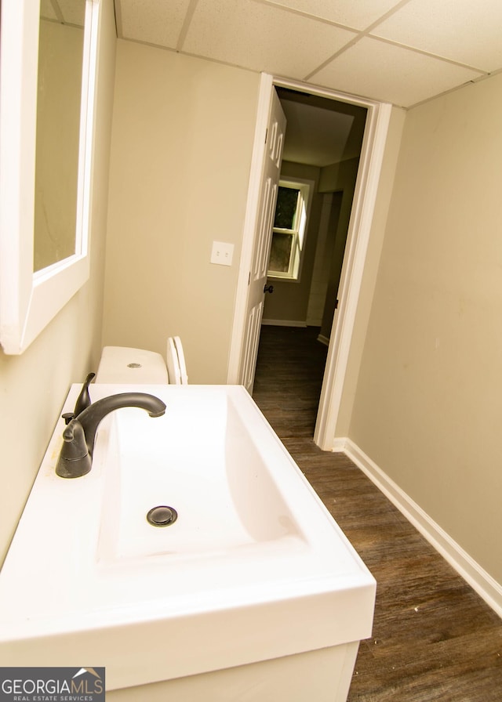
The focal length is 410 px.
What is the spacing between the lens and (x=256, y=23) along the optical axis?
5.42 ft

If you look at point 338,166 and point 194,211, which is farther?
point 338,166

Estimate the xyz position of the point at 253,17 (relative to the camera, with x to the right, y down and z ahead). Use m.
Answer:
(0.01, -1.31, 1.61)

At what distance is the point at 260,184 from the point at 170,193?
517 mm

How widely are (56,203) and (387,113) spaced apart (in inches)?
89.1

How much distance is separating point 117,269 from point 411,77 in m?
1.75

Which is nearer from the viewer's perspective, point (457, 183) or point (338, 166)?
point (457, 183)

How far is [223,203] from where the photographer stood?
230 cm

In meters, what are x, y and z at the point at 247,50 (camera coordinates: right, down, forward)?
(-0.02, -1.40, 1.91)

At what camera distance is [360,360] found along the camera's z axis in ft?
8.93

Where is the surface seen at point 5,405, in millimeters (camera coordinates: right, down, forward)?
(-312, 69, 521)

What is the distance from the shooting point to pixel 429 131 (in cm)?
221

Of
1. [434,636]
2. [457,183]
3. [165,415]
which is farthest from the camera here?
[457,183]

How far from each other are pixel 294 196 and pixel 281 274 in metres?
1.20

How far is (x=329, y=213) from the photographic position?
6297mm

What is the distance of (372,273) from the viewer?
2594 millimetres

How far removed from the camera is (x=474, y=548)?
6.01ft

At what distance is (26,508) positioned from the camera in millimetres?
657

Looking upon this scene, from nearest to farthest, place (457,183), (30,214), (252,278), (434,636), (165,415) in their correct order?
(30,214) < (165,415) < (434,636) < (457,183) < (252,278)

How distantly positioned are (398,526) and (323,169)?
17.8ft

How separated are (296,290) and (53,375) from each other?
5939 millimetres

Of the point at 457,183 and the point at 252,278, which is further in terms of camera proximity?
the point at 252,278

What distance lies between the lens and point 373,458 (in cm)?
256
